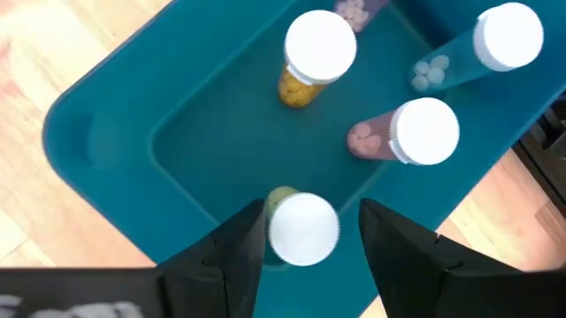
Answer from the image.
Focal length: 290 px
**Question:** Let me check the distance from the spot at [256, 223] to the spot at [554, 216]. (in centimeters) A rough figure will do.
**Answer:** ~22 centimeters

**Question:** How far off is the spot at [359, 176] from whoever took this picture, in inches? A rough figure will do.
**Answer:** ~7 inches

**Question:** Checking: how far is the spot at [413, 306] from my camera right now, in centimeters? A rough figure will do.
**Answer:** ~7 centimeters

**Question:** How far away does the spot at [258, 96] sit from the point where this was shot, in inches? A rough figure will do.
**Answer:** ~6 inches

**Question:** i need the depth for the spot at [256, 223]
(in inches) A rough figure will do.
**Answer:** ~3 inches

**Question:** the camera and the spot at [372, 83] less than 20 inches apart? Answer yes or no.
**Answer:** yes

